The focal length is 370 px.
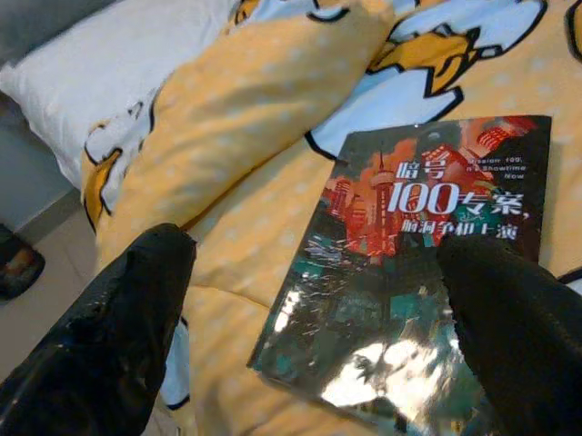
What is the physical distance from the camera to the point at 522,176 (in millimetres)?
209

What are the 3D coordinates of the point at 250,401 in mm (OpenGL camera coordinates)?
(-24, -112, -218)

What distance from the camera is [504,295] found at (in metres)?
0.073

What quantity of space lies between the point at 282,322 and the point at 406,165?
135 millimetres

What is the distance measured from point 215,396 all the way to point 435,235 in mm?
171

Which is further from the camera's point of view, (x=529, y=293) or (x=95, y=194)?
(x=95, y=194)

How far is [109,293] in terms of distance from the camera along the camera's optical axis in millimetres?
66

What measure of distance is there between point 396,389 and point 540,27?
304 mm

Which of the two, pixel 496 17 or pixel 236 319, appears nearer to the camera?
pixel 236 319

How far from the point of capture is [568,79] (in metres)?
0.253

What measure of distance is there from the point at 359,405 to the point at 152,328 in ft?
0.480

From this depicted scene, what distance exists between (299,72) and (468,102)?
5.37 inches

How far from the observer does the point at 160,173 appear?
0.304 metres

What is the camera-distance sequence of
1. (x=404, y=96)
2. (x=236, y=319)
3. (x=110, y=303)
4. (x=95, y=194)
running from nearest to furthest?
(x=110, y=303) < (x=236, y=319) < (x=404, y=96) < (x=95, y=194)

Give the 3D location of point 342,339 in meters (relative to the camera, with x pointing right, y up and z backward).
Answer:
(0.029, -0.070, -0.206)

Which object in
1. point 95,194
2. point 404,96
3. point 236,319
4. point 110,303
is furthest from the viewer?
point 95,194

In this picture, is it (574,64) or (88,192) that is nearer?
(574,64)

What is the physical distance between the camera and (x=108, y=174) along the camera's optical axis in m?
0.403

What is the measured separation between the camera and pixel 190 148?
0.302 metres

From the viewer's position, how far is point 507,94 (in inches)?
10.45

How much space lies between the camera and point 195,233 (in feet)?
1.014

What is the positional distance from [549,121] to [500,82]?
70 mm

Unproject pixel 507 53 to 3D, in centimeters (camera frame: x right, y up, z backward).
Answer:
(17.3, 13.0, -29.1)
